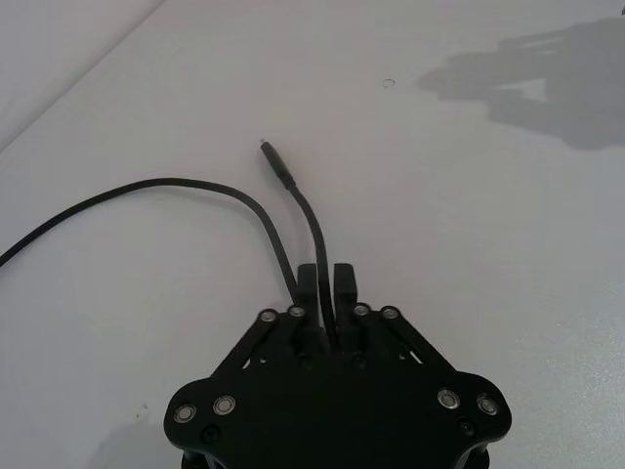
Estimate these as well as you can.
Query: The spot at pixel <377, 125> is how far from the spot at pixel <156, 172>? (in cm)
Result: 16.1 centimetres
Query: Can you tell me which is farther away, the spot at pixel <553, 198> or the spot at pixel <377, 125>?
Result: I think the spot at pixel <377, 125>.
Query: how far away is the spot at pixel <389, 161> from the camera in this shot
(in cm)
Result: Somewhere near 24.4 centimetres.
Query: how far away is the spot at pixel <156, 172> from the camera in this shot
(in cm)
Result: The camera is 27.9 centimetres from the spot at pixel <156, 172>.
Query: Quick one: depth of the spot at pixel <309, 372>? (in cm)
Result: 11.2 centimetres or so.
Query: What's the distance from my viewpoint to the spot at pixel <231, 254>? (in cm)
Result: About 23.4 centimetres.
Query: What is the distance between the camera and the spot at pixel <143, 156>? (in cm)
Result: Depth: 29.0 centimetres.
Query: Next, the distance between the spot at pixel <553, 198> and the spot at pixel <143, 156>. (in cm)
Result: roughly 27.7 centimetres
